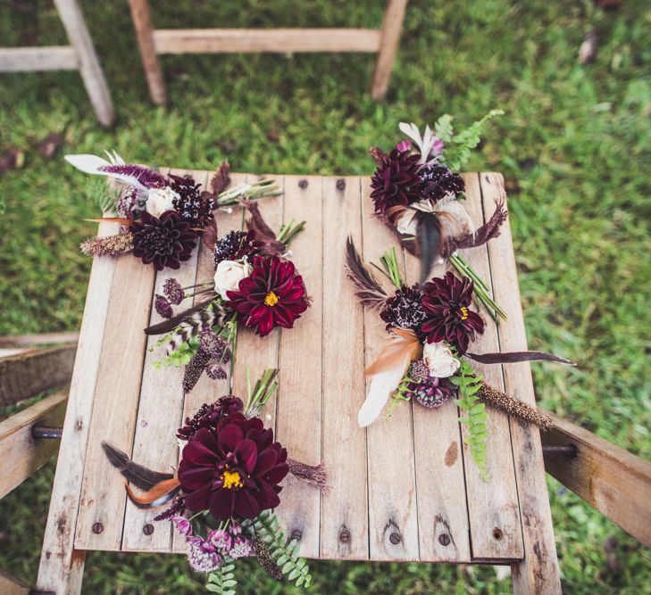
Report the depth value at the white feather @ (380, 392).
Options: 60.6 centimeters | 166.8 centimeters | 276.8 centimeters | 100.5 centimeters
60.6 centimeters
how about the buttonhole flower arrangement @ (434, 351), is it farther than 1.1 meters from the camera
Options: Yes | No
No
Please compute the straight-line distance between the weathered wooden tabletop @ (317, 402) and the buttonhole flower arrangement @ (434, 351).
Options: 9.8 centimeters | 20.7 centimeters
9.8 centimeters
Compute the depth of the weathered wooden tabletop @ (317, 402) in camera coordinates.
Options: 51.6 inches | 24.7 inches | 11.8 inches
24.7 inches
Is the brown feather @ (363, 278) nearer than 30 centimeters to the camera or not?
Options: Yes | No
No
